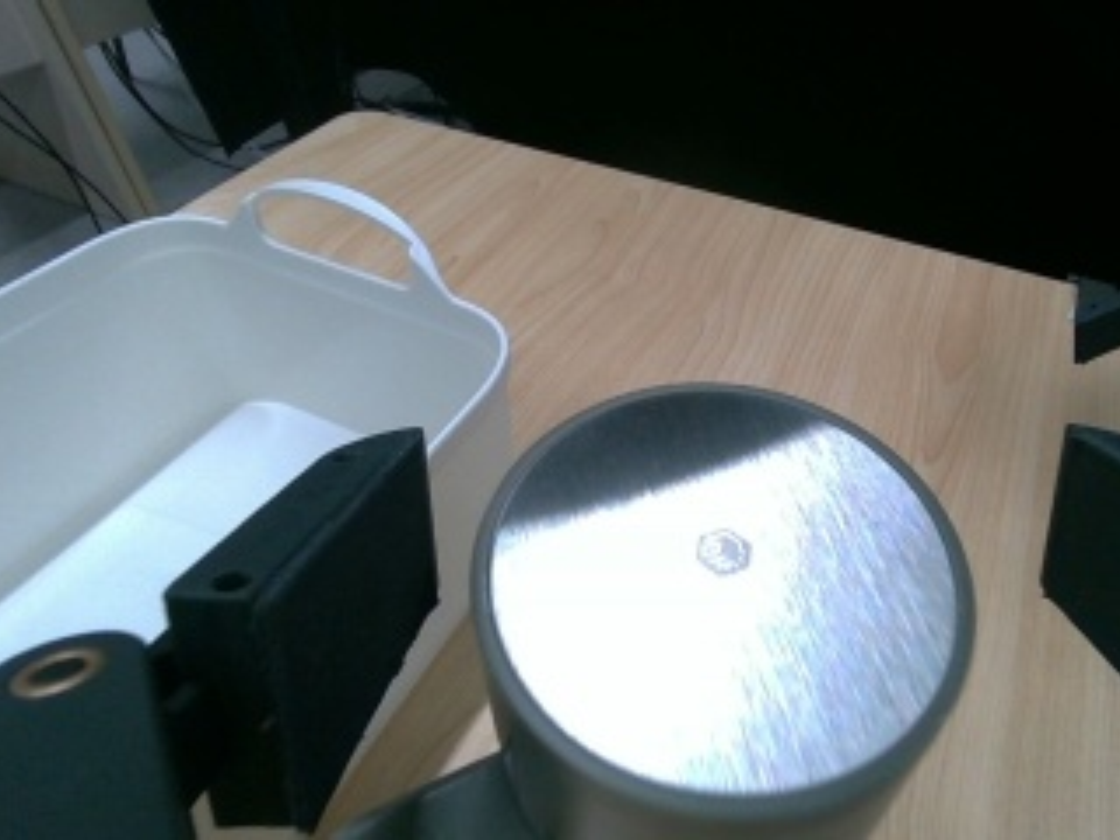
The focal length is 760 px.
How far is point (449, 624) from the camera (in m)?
0.267
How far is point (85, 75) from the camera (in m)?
1.330
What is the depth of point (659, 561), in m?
0.084
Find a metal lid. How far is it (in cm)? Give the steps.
Pixel: (722, 572)
Edges: (488, 589), (967, 589)
Apparent size = 967 - 488 = 479 px
Actual size ≈ 5.2 cm
Depth = focal length · actual size / apparent size = 760 · 5.2 / 479 = 8.3 cm
